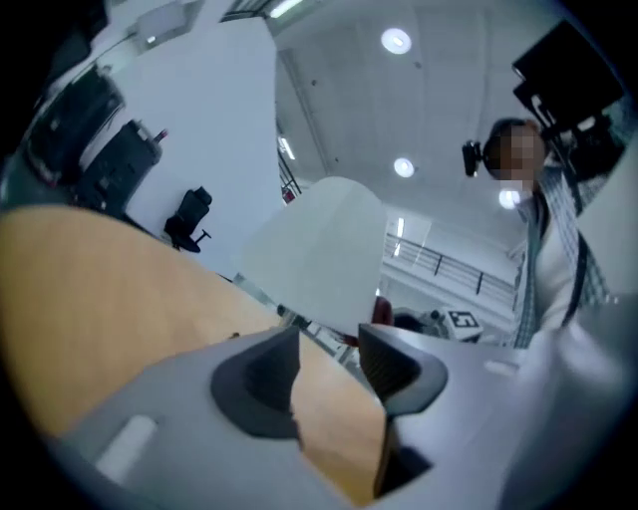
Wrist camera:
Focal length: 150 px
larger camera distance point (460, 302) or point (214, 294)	point (460, 302)
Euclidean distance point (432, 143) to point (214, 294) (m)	5.2
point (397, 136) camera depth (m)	3.5
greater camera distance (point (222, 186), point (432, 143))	point (432, 143)
